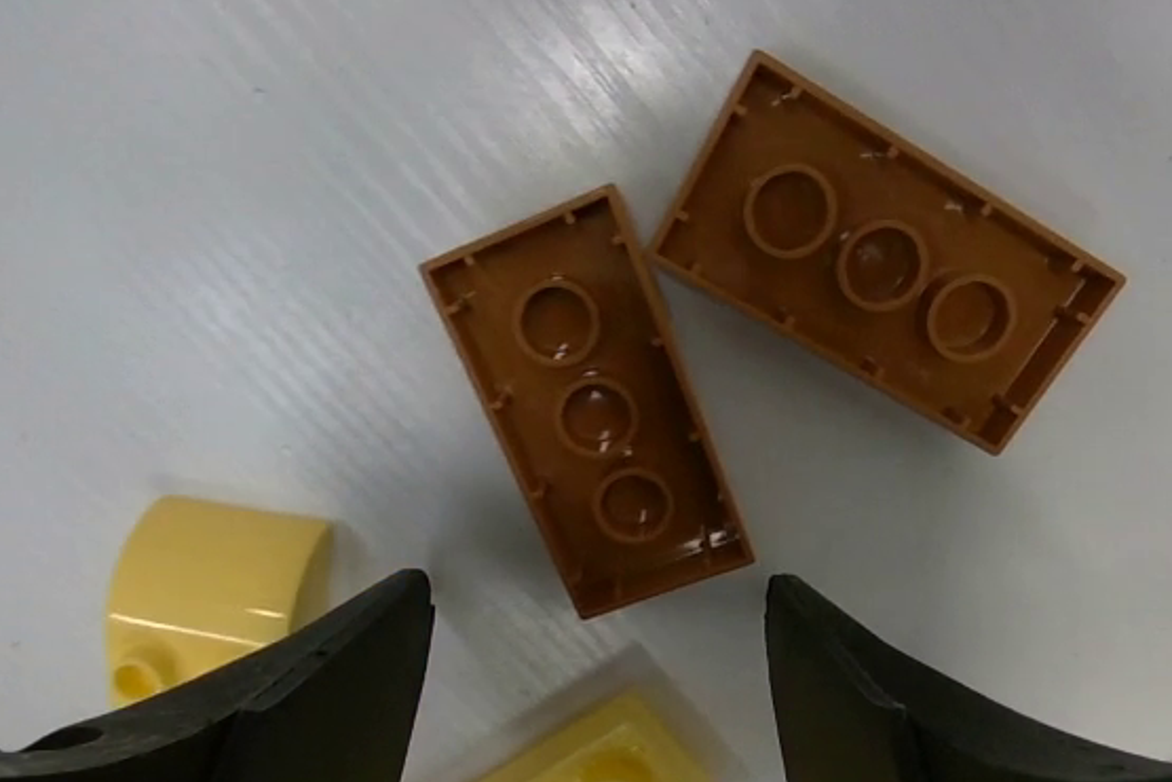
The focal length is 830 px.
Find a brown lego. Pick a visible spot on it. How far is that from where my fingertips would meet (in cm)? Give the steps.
Where the fingertips would meet: at (594, 591), depth: about 14.9 cm
Brown lego: at (816, 220), depth: about 12.6 cm
Forward = object depth - fingertip depth = 12.6 - 14.9 = -2.3 cm
Right of the fingertips: about 3.5 cm
Down from the fingertips: about -5.9 cm
Distance = sqrt(forward^2 + right^2 + down^2) = sqrt((-2.3)^2 + 3.5^2 + (-5.9)^2) = 7.2 cm
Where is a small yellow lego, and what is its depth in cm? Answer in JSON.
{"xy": [216, 580], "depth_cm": 13.8}
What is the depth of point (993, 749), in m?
0.072
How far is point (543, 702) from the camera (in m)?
0.162
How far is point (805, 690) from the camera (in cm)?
11.3
